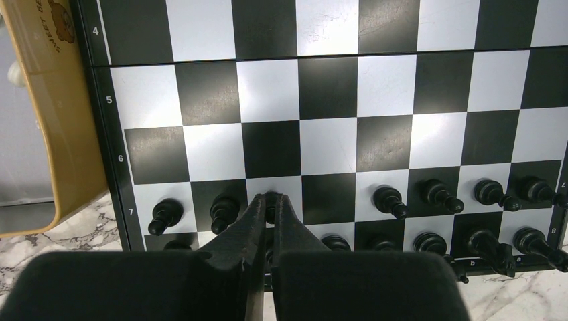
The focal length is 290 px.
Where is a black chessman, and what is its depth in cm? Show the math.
Location: (437, 195)
Edges: (423, 187), (463, 204)
Size in the image = √((463 - 423)² + (204 - 187)²) = 43 px
Real size ≈ 2.4 cm
Distance = focal length · real size / size in the image = 290 · 2.4 / 43 = 16.2 cm
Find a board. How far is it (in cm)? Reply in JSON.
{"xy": [318, 100], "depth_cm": 15.6}
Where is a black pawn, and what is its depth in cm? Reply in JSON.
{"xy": [487, 192], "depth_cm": 16.9}
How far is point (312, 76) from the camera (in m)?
0.152
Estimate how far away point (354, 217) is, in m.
0.175
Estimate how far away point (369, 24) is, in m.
0.147
